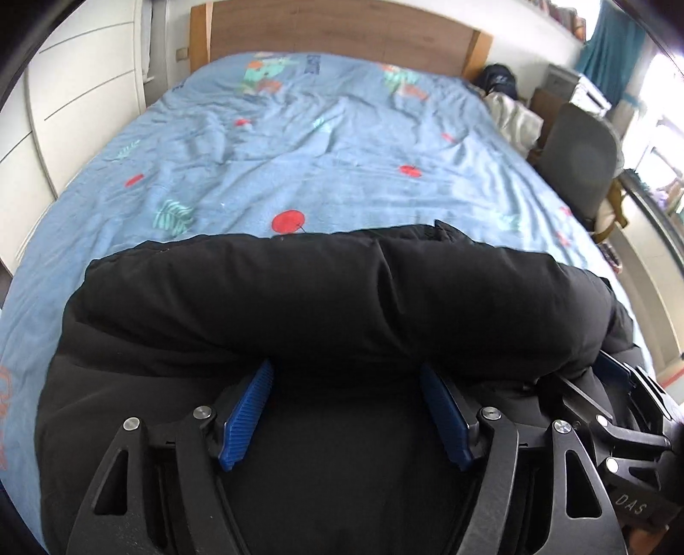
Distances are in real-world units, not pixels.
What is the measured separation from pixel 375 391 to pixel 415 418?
2.1cm

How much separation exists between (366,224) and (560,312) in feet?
0.917

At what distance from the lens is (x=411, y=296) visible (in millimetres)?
86

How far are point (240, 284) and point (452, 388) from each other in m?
0.083

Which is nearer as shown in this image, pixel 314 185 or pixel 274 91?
pixel 314 185

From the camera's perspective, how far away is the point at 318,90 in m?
0.725

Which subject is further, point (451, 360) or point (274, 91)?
point (274, 91)

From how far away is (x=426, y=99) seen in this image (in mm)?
788

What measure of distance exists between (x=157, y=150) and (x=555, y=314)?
28.08 inches

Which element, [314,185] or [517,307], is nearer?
[517,307]

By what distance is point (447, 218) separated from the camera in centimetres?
37.9

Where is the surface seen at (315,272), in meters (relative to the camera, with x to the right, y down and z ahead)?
(-0.010, -0.005, 0.086)

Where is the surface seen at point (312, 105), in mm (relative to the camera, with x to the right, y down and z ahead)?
(-101, -530, 623)

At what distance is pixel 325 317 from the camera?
8.5 cm

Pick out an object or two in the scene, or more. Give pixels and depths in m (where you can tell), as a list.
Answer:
- large black padded jacket [324, 294]: 0.085 m
- blue patterned duvet [324, 141]: 0.473 m
- grey chair [586, 167]

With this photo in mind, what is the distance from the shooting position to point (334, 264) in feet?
0.287

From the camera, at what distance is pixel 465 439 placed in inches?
2.43

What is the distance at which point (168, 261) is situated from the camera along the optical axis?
0.086 metres
